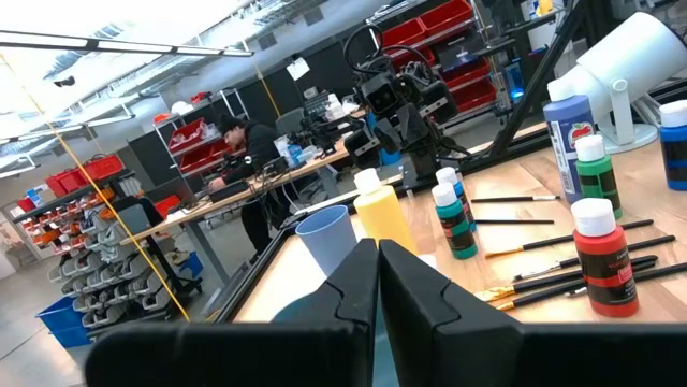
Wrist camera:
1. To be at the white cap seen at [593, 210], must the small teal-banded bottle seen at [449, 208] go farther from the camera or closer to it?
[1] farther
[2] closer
[2]
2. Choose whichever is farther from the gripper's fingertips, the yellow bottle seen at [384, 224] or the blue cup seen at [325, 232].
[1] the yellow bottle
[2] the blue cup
[2]
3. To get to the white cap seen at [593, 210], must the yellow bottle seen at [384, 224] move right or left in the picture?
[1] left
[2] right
[2]
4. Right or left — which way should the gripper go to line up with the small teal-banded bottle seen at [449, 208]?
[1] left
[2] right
[2]
